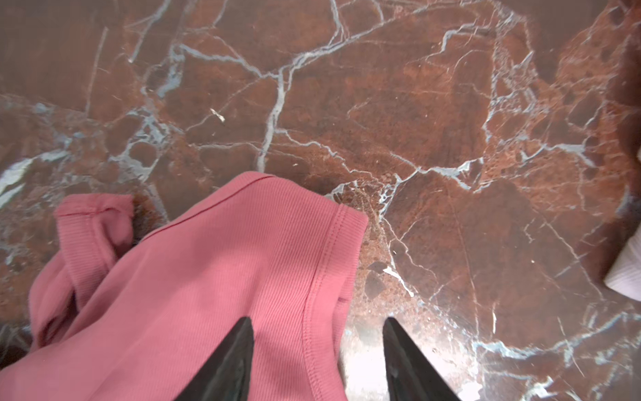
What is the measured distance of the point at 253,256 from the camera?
5.31 inches

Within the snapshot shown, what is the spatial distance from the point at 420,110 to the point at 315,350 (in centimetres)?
16.4

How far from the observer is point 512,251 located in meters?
0.163

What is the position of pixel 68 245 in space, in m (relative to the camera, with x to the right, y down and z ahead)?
(-0.154, 0.026, 0.141)

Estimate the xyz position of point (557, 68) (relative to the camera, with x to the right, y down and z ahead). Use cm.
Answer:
(16.6, -8.6, 16.1)

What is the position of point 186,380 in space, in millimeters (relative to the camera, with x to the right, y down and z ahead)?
(-81, 101, 139)

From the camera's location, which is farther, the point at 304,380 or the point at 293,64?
the point at 293,64

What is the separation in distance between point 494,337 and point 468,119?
0.477 ft

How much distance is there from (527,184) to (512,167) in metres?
0.015

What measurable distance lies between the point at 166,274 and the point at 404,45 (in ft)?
0.678

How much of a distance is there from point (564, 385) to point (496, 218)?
0.398 ft

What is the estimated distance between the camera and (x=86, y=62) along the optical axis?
165 millimetres

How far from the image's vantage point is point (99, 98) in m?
0.165

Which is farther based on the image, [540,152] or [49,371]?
[540,152]

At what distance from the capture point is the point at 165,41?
0.164m

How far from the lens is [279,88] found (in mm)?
163

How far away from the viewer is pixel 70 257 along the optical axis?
14.2cm

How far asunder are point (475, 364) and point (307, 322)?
0.418 ft

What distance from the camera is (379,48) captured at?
0.162 meters

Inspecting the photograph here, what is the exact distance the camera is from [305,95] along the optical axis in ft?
0.536

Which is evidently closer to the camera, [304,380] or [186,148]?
[304,380]
